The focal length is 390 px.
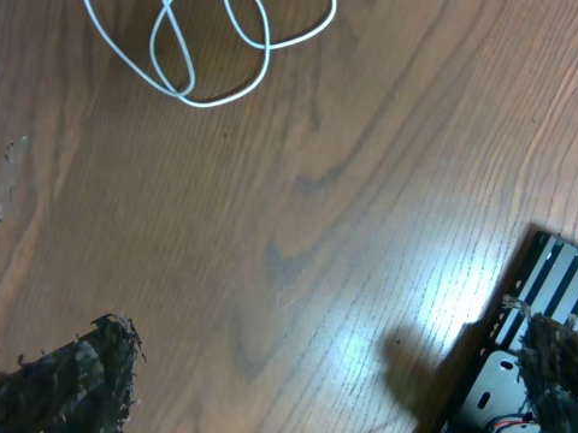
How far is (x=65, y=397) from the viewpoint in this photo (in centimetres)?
7.6

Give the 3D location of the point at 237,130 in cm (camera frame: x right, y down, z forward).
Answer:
(-4.2, -7.2, 33.3)

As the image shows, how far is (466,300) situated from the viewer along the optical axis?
33.4 cm

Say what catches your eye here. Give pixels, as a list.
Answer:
- white cable (266,48)

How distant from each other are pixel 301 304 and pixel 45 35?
12.31 inches

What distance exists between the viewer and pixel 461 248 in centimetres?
33.0

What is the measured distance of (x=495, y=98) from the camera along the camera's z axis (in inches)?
12.34

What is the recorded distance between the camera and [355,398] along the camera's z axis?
1.154 ft

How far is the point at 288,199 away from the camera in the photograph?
33.6 cm

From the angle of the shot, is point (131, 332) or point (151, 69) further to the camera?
point (131, 332)

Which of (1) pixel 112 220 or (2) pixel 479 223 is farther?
(1) pixel 112 220

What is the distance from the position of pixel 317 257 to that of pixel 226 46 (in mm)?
193

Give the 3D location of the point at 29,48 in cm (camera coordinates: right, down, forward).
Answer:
(-21.5, -14.0, 33.9)

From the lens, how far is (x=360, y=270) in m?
0.338

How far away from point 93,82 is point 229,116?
117 mm

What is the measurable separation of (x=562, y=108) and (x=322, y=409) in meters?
0.338

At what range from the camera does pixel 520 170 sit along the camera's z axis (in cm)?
31.8
